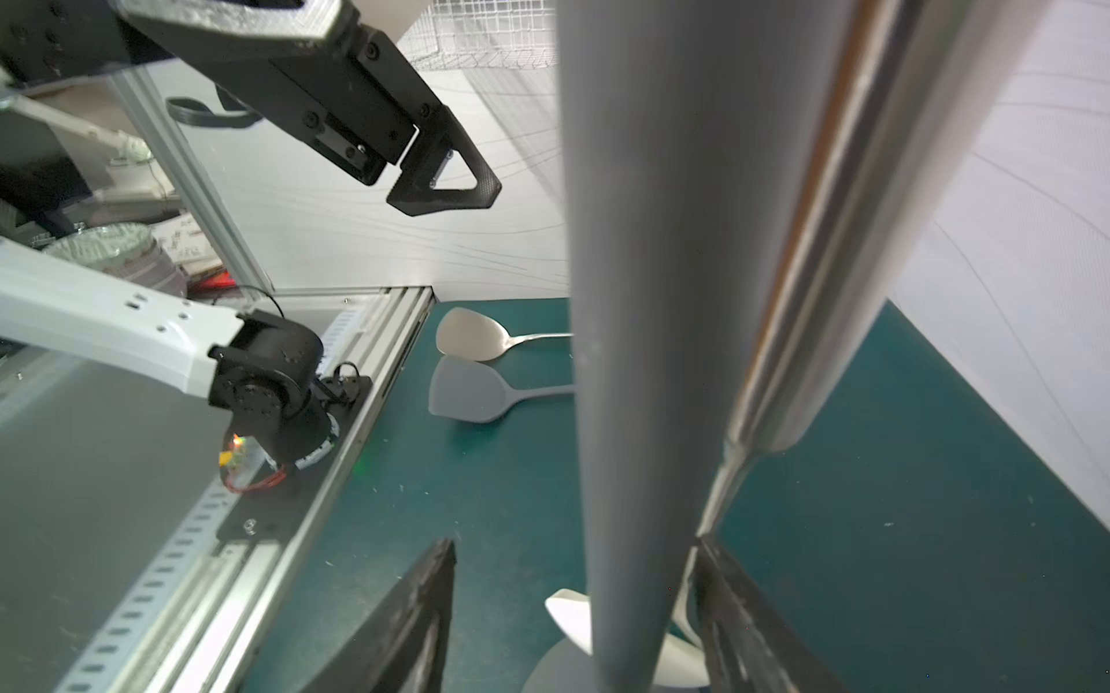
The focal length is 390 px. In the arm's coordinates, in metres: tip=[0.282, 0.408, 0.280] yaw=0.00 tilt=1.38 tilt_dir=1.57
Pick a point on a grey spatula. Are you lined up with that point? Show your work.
Grey spatula: at (472, 395)
Where the gripper would land if lowered vertically: (571, 560)
Error right in the image ≈ -0.122 m
Error up in the image ≈ 0.296 m
Image right, in the arm's axes = (cos(yaw), sin(yaw)) = (cos(0.00), sin(0.00)) = (1.000, 0.000)
Image up, in the arm's axes = (-sin(yaw), cos(yaw)) = (0.000, 1.000)
Move = error right × image right + error up × image up = -0.122 × (1.000, 0.000) + 0.296 × (0.000, 1.000) = (-0.122, 0.296) m
Goal = tip + move = (0.282, 0.408) + (-0.122, 0.296) = (0.160, 0.704) m
Distance to move = √((-0.122)² + 0.296²) = 0.320 m
Lined up (within 0.02 m)? 0.320 ≥ 0.02, so no
